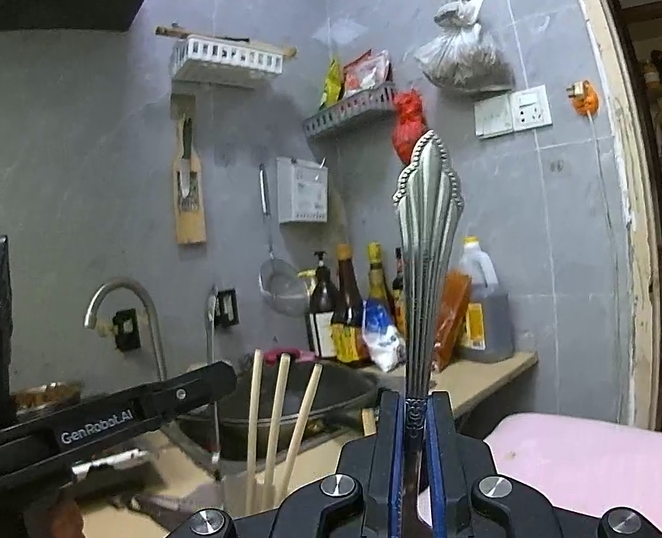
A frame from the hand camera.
Camera distance of the surface at 658,378 in centimeters? Round it. Answer in JSON. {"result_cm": 61}
depth of the surface at 270,168
Answer in centimeters. Round it. Answer in JSON. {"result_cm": 103}
Could you tell me how far apart the surface at 126,154 and the surface at 553,311 really are in centimeters? Round it. Answer in JSON. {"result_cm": 94}
What's the 3D distance the surface at 473,368 to the surface at 270,168 in centimeters? Round it. Answer in JSON. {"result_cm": 67}
I want to know how far the surface at 299,307 is from the camera. Answer in centimeters. Round it. Answer in JSON. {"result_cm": 102}
What's the depth to the surface at 126,154 in centimeters? Round it. Answer in JSON. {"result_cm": 80}
